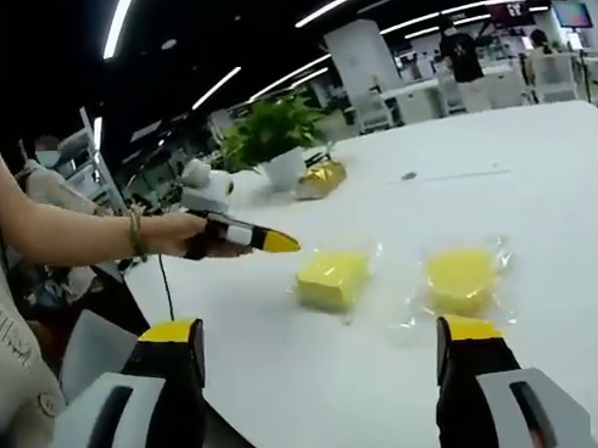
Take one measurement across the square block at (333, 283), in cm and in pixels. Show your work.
Physical size ≈ 9.4 cm
Edges: (296, 283), (364, 283)
Size in pixels = 364 - 296 = 68 px
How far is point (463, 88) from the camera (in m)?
2.228
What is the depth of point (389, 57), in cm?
456.5
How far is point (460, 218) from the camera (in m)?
0.372
